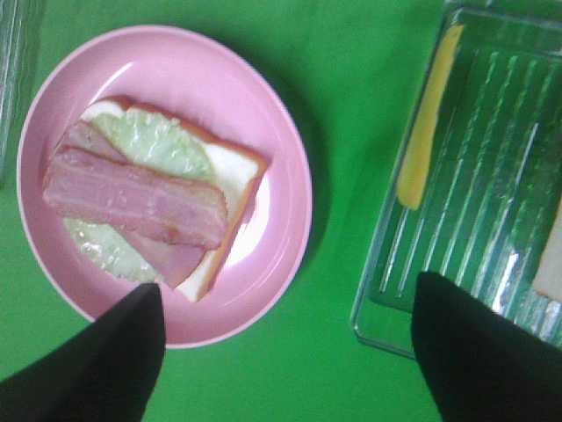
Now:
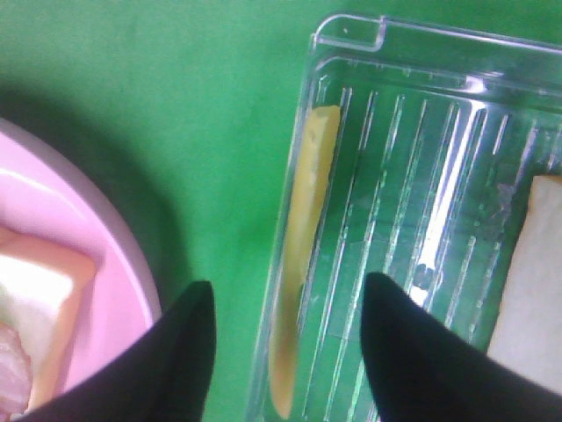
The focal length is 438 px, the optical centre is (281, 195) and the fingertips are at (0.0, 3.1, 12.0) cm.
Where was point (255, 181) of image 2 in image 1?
[383, 113]
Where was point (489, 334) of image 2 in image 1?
[546, 239]
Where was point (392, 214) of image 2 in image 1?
[480, 141]
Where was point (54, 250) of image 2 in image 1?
[242, 150]
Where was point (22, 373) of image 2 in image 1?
[221, 221]
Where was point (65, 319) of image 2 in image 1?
[245, 196]
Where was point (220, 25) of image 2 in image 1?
[375, 1]
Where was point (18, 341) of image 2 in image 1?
[223, 199]
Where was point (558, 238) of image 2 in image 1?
out of view
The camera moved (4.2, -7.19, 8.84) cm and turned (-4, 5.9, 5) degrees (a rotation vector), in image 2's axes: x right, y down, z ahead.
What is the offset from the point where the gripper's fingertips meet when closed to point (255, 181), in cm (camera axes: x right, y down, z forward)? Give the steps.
In image 1: (383, 113)
Lens distortion: small
Without the rotation = (383, 113) rotated by (4, -5.9, -5) degrees = (329, 76)
Parallax in y = 76 - 181 = -105 px
Pixels from centre = 76 - 195 = -119 px
Depth = (focal length · move down - pixels from centre · move ahead) / parallax = (438 · (-7.19) - (-119) · 8.84) / (-105) = (-3149.22 - (-1051.96)) / (-105) = -2097.26 / (-105) = 20.0 cm
Right of the camera = (x - centre x) · depth / focal length = (255 - 281) · 20.0 / 438 = -1.2 cm
Down from the camera = (y - centre y) · depth / focal length = (181 - 195) · 20.0 / 438 = -0.6 cm
Offset = (right, down, depth) - fingertips = (-1.2, -0.6, 20.0) - (0.0, 3.1, 12.0) = (-1.2, -3.7, 8.0) cm
Would closing now pinch that exact spot? no
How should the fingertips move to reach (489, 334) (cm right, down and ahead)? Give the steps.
In image 1: (546, 239)
Lens distortion: small
Without the rotation = (546, 239) rotated by (4, -5.9, -5) degrees = (489, 187)
Parallax in y = 187 - 334 = -147 px
Pixels from centre = 187 - 195 = -8 px
Depth = (focal length · move down - pixels from centre · move ahead) / parallax = (438 · (-7.19) - (-8) · 8.84) / (-147) = (-3149.22 - (-70.72)) / (-147) = -3078.5 / (-147) = 20.9 cm
Right of the camera = (x - centre x) · depth / focal length = (489 - 281) · 20.9 / 438 = 9.9 cm
Down from the camera = (y - centre y) · depth / focal length = (334 - 195) · 20.9 / 438 = 6.6 cm
Offset = (right, down, depth) - fingertips = (9.9, 6.6, 20.9) - (0.0, 3.1, 12.0) = (9.9, 3.5, 8.9) cm
Would closing now pinch that exact spot? no
